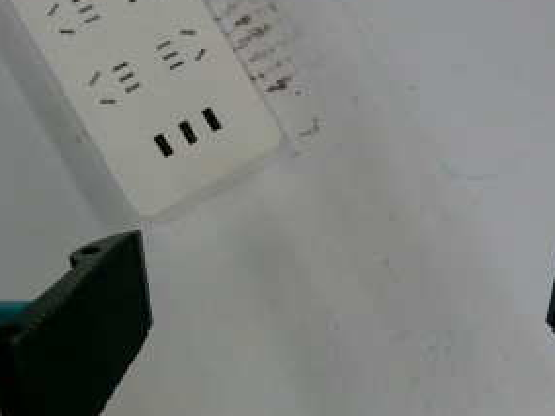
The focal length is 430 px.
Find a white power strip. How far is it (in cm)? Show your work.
Position in the image: (174, 114)
Opposite edges: (76, 109), (215, 26)
Size in the image = sqrt((215 - 76)^2 + (109 - 26)^2) = 162 px
Real size: about 8.4 cm
Depth = focal length * real size / size in the image = 430 * 8.4 / 162 = 22.3 cm
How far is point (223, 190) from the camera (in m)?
0.245
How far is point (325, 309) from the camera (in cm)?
24.6
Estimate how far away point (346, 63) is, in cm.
26.3
